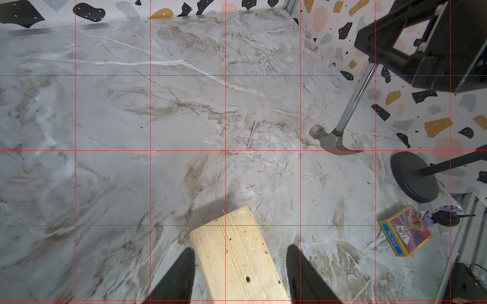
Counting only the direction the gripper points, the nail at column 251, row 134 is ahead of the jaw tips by 243 mm.
